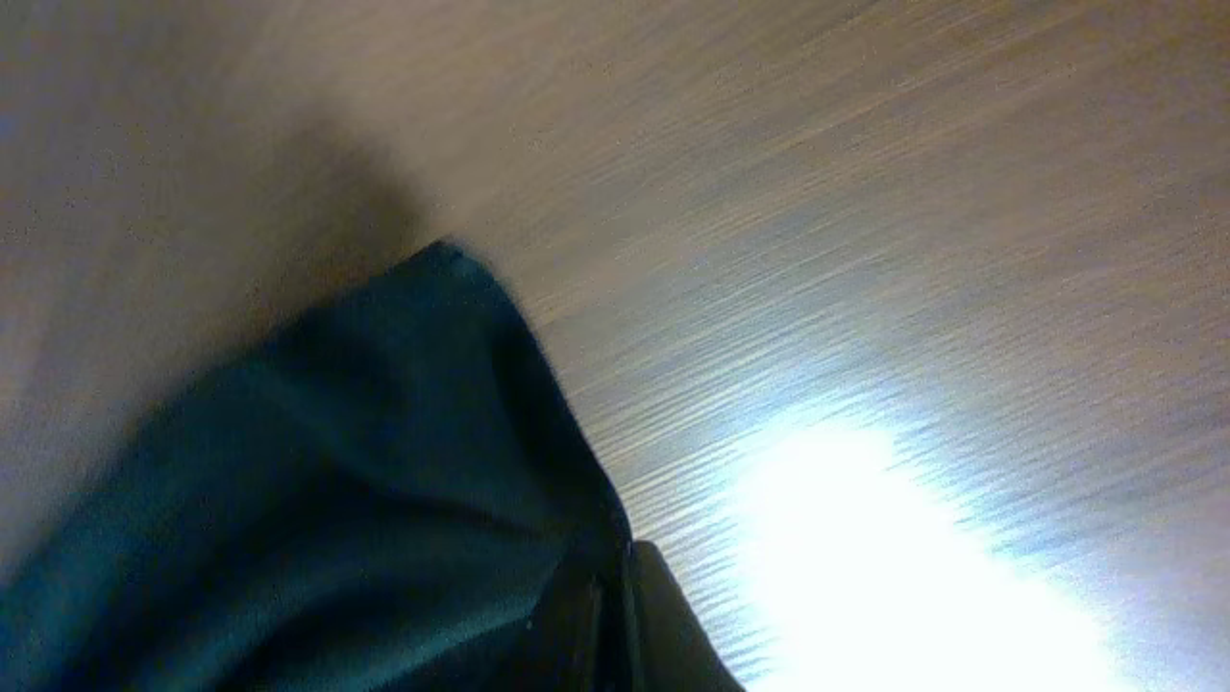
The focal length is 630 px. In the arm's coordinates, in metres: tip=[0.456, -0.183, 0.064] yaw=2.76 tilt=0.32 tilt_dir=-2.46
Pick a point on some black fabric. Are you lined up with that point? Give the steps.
Black fabric: at (352, 531)
Going straight down, the gripper lands at: (568, 436)
Gap right in the image ~ -0.056 m
Gap up in the image ~ -0.024 m
Image right, in the arm's axes = (cos(yaw), sin(yaw)) = (cos(2.76), sin(2.76)) = (-0.928, 0.372)
Image up, in the arm's axes = (-sin(yaw), cos(yaw)) = (-0.372, -0.928)
Move = gap right * image right + gap up * image up = -0.056 * (-0.928, 0.372) + (-0.024) * (-0.372, -0.928) = (0.061, 0.001) m
Goal = tip + move = (0.456, -0.183) + (0.061, 0.001) = (0.517, -0.182) m
Distance to move = sqrt(0.061**2 + 0.001**2) = 0.061 m
Lined up (within 0.02 m)? 0.061 >= 0.02, so no
